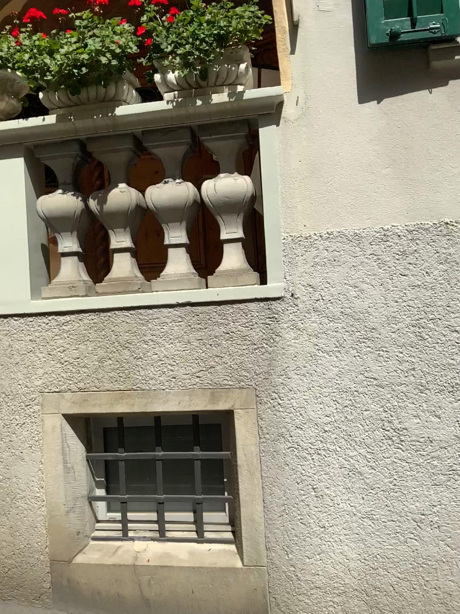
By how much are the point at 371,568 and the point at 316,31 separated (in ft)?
7.78

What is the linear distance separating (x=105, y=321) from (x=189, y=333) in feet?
1.36

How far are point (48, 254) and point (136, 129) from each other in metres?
0.76

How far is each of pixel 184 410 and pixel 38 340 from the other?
0.80 meters

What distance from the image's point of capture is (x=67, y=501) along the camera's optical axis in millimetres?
2459

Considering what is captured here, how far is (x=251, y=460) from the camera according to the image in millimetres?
2301

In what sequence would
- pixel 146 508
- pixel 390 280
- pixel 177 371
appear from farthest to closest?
pixel 146 508 > pixel 177 371 > pixel 390 280

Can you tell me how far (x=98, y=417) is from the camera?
2.58 metres

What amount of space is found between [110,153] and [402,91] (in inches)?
53.9

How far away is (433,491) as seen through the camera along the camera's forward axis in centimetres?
218

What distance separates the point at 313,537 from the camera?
2.26m

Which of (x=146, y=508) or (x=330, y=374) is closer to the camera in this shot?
(x=330, y=374)

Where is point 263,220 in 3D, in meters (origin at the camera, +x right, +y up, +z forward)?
(0.15, 0.39, 2.34)

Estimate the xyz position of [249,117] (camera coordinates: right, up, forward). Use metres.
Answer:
(0.08, 0.85, 2.33)

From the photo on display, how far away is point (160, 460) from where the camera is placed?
257cm

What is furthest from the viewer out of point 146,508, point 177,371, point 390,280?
point 146,508

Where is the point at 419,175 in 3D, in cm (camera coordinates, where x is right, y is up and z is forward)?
(82, 56, 221)

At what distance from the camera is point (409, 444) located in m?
2.19

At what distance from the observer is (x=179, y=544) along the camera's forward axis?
2.44 m

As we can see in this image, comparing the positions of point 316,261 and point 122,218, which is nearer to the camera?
point 316,261

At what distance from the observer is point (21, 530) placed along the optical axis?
8.10 ft

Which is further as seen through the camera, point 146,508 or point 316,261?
point 146,508

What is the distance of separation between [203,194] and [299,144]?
19.3 inches
